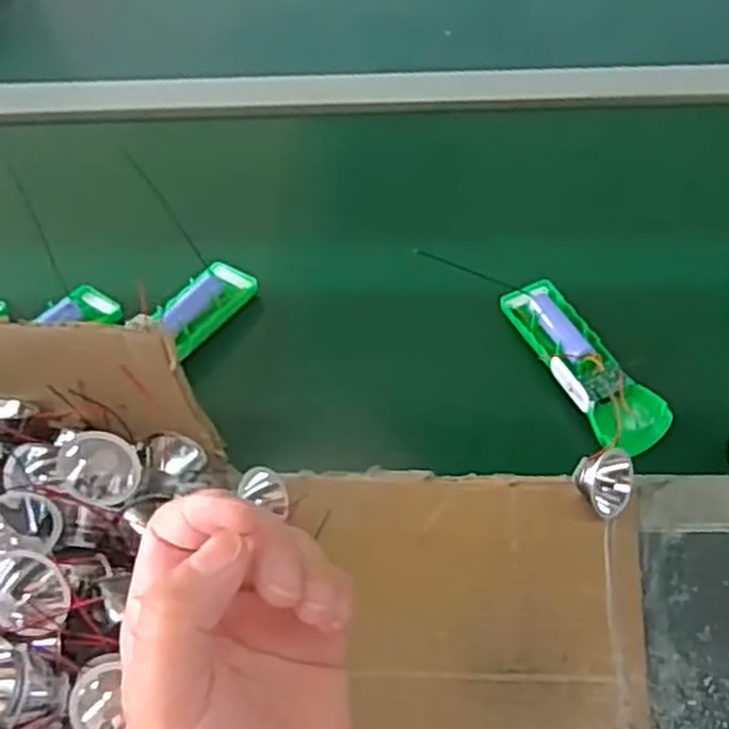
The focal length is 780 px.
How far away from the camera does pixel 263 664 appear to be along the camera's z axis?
25.0cm

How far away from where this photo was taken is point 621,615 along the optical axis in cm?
43.0

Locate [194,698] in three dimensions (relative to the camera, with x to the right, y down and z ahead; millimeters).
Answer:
(-46, 92, 208)

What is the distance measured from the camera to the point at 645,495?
0.479m

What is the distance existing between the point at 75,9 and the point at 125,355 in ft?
2.559

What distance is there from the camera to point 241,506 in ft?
0.749

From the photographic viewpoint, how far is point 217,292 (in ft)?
2.072

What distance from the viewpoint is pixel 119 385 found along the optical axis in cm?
48.3

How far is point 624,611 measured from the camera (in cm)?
43.2

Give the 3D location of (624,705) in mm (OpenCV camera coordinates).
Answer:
(146, 190, 395)

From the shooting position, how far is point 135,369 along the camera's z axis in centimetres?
47.6

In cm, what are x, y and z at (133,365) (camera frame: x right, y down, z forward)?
(-12.5, 0.7, 47.5)

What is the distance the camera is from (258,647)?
0.252m
